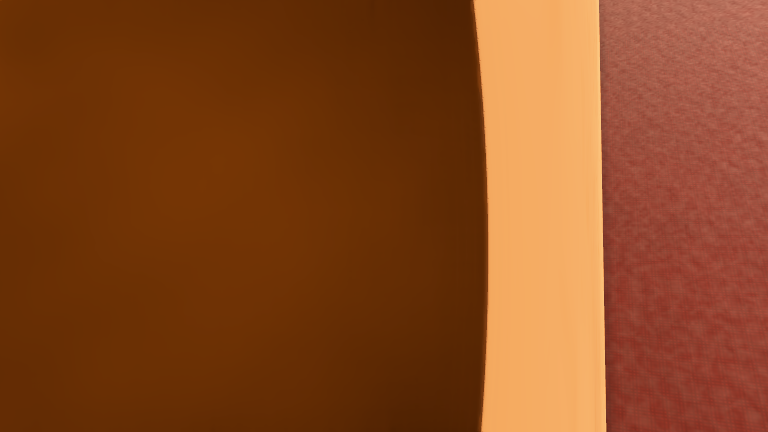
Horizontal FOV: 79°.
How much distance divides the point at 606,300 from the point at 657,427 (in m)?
0.534

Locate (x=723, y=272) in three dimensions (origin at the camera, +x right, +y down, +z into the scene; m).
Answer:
(1.425, 0.237, 1.975)

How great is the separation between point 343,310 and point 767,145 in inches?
110.22

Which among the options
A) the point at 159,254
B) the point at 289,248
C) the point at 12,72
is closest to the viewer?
the point at 12,72

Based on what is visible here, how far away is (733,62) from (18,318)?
338.8 centimetres

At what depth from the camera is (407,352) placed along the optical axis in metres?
0.273

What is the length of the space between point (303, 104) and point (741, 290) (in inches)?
90.57

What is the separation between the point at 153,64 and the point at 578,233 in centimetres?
11.0

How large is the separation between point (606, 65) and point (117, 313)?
3.386m

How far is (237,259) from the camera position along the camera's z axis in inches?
5.82

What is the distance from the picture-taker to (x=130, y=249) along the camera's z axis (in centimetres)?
11.4

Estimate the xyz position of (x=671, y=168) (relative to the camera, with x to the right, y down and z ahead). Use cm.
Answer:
(144.8, -23.9, 236.9)

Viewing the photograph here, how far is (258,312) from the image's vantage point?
156 millimetres

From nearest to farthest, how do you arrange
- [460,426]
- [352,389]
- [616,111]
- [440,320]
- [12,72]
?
[12,72] → [352,389] → [440,320] → [460,426] → [616,111]

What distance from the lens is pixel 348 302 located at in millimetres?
211

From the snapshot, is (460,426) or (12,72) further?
(460,426)

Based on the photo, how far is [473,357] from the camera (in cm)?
40.8

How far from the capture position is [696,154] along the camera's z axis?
7.770 ft

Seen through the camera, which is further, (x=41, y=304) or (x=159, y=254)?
(x=159, y=254)

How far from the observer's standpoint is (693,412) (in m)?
1.713

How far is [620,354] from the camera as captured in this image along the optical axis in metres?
1.919

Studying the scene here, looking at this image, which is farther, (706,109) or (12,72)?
(706,109)

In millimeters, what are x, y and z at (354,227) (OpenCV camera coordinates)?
(-14, 5, 217)
